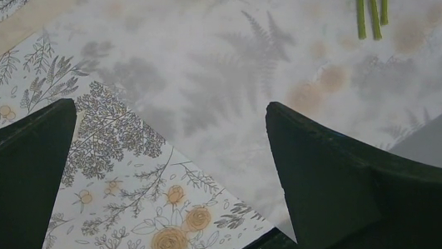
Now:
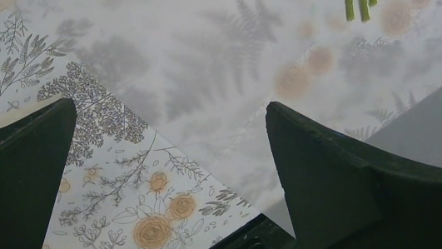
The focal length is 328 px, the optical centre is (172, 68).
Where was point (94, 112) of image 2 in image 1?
[115, 128]
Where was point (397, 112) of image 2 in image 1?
[411, 128]
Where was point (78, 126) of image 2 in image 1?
[100, 141]
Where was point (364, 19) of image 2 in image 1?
[376, 38]
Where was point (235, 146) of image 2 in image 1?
[250, 161]
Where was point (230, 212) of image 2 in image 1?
[244, 225]
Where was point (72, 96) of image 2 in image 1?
[94, 113]
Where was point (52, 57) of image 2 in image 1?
[76, 77]
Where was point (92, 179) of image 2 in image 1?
[113, 191]
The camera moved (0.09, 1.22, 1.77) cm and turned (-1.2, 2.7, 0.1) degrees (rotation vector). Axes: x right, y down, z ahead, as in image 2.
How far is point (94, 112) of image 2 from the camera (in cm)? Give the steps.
Same point in image 1: (115, 128)
Lens distortion: small
Without the rotation = (115, 128) rotated by (1.2, -2.7, -0.1) degrees = (99, 122)
Parallax in y = 122 - 112 = 10 px
Pixels from centre = 122 - 68 = 54 px
Depth = (focal length * move down - pixels from centre * move ahead) / parallax = (328 * 1.22 - 54 * 1.77) / 10 = (400.16 - 95.58) / 10 = 304.58 / 10 = 30.5 cm
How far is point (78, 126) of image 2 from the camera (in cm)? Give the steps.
Same point in image 1: (100, 141)
Lens distortion: small
Without the rotation = (100, 141) rotated by (1.2, -2.7, -0.1) degrees = (84, 135)
Parallax in y = 135 - 126 = 9 px, too small to triangulate
Estimated depth ~ 31.1 cm
